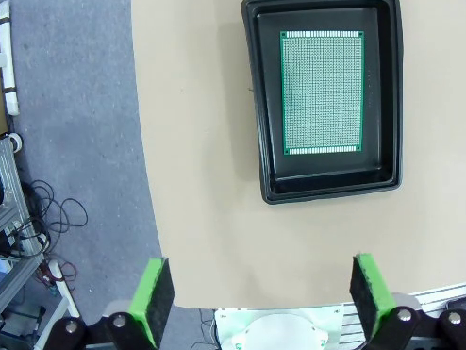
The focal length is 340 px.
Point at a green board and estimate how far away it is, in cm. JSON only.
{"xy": [323, 60], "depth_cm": 30.5}
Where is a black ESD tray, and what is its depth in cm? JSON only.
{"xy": [300, 177], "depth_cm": 34.1}
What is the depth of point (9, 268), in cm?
130.4
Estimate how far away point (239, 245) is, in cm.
37.5
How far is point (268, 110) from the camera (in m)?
0.32
